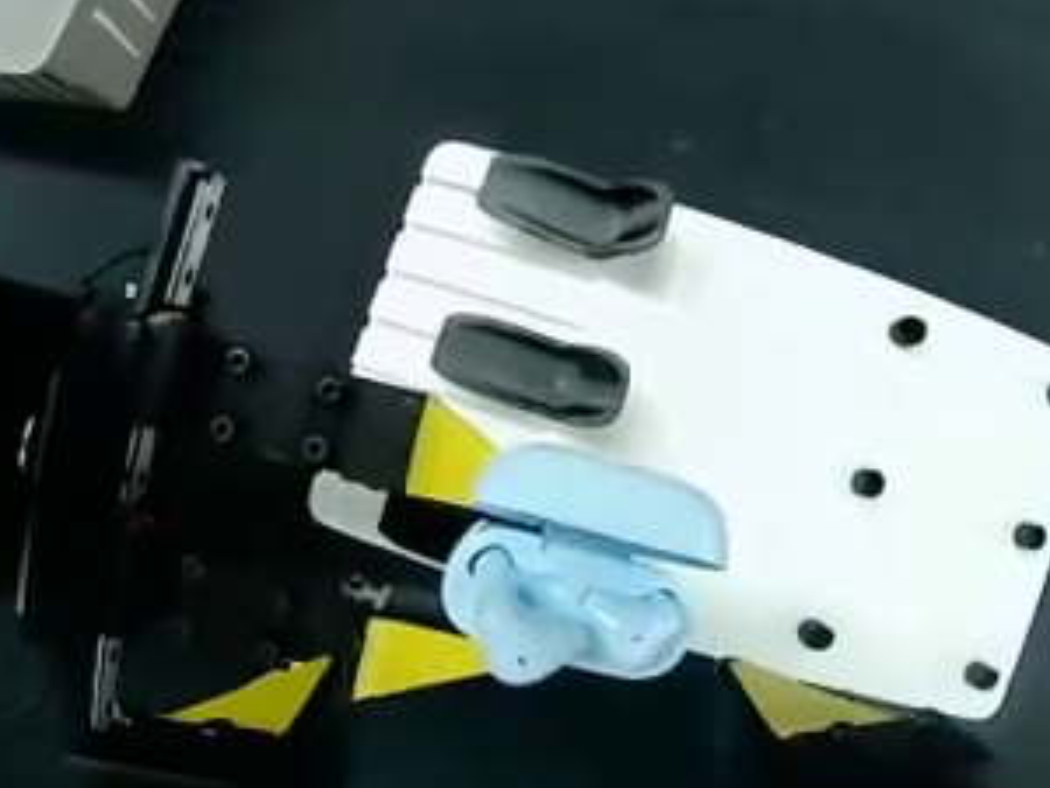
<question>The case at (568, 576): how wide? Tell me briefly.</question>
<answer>About 4.4 cm.</answer>
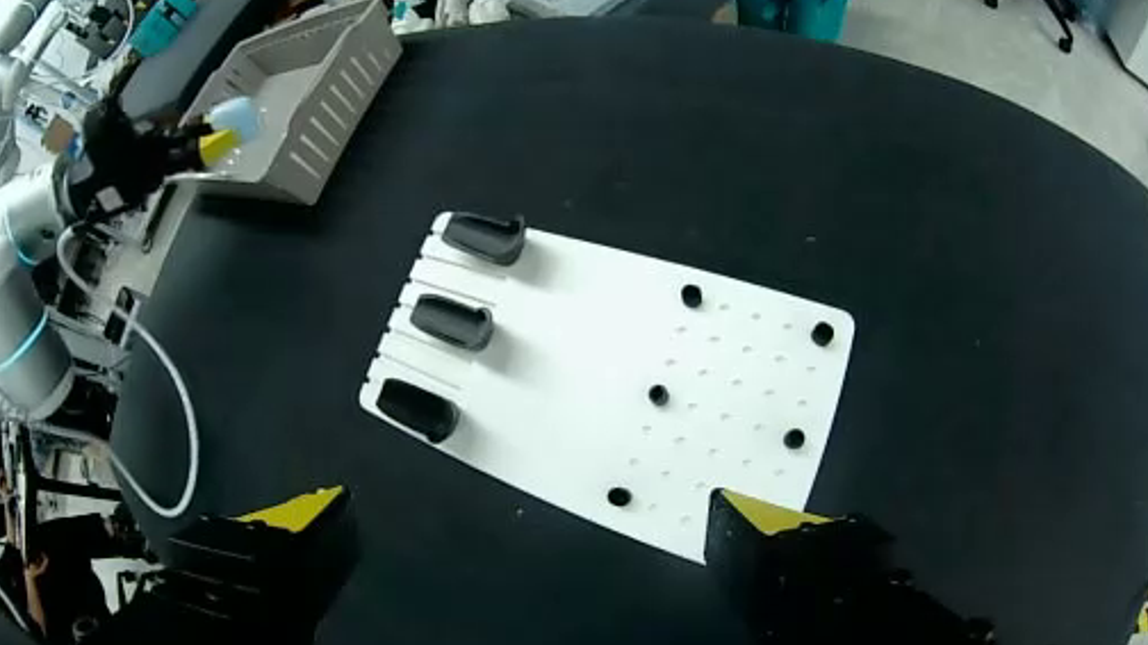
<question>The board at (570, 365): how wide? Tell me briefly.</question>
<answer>About 15.9 cm.</answer>
